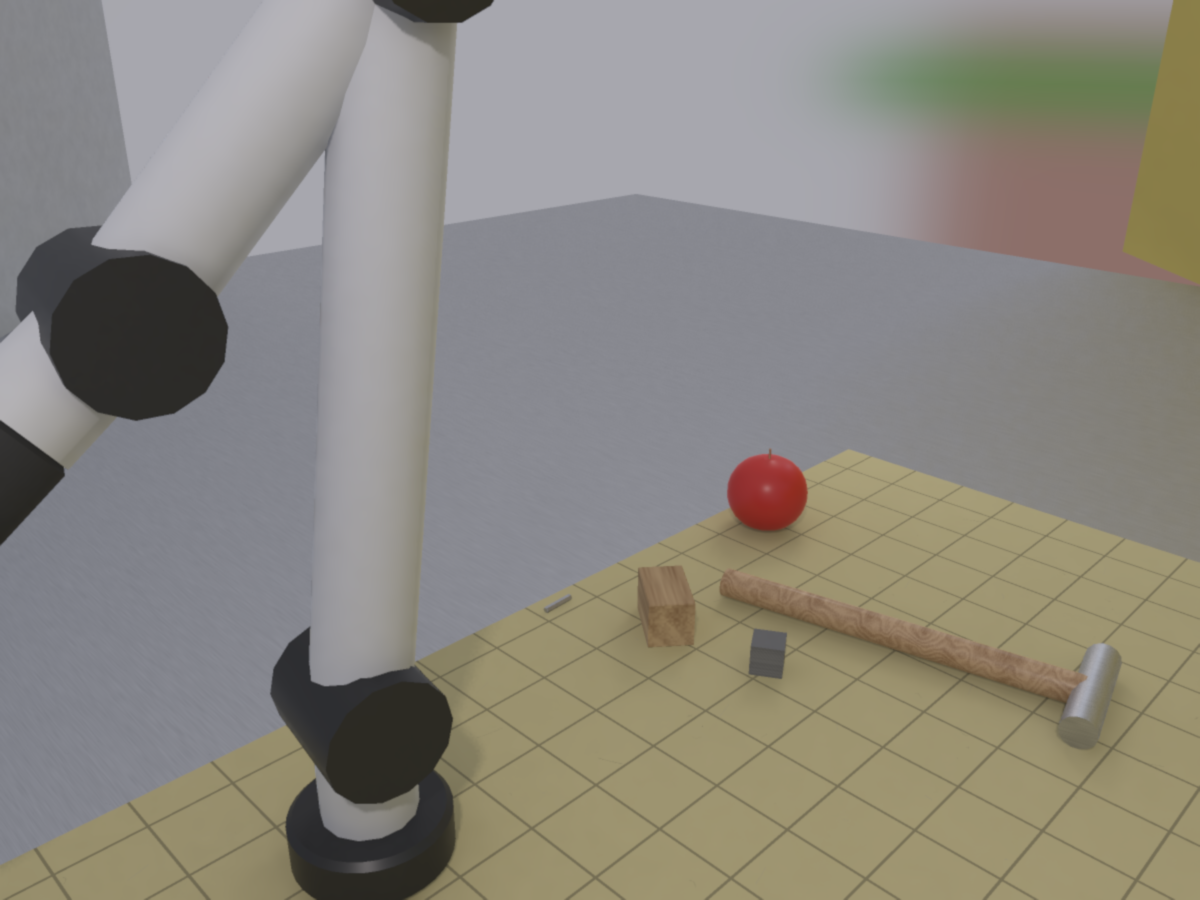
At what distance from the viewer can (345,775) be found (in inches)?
22.31

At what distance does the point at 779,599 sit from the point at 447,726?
383 millimetres

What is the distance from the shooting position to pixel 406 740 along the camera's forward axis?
0.584 meters

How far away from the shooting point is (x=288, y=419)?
3187 millimetres

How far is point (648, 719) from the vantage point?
77.3 cm

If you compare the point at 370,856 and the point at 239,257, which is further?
the point at 370,856

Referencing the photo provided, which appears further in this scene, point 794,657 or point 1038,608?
point 1038,608

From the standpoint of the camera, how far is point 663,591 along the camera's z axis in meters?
0.864

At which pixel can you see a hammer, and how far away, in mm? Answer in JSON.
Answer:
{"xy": [952, 652], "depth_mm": 823}

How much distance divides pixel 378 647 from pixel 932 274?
4845 millimetres

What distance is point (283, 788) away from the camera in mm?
702

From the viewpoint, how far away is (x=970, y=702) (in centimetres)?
79.5

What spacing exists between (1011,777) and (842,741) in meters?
0.114

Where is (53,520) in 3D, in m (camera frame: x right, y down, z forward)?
(-1.335, 0.172, 2.552)

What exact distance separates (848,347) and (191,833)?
3511mm

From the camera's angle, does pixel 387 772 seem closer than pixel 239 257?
No

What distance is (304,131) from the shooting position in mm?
475

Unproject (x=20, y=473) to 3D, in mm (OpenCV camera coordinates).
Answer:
(-255, 10, 460)
